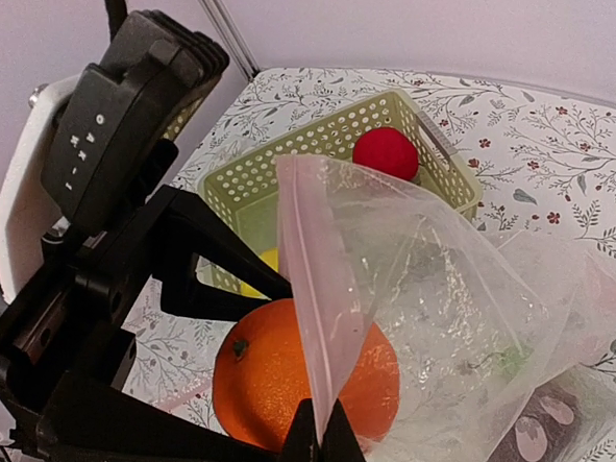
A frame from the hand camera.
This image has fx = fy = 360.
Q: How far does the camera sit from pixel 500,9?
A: I'd say 394 mm.
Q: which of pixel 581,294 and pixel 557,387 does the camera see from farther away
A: Pixel 581,294 is the farther one.
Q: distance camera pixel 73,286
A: 101 mm, roughly.
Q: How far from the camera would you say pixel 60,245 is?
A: Approximately 105 mm.
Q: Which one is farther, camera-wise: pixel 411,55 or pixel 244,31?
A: The farther one is pixel 244,31.
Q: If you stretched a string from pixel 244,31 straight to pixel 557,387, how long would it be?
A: I get 806 mm.
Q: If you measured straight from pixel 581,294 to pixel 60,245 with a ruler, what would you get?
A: Looks like 420 mm.
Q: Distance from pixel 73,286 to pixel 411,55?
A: Just about 613 mm.
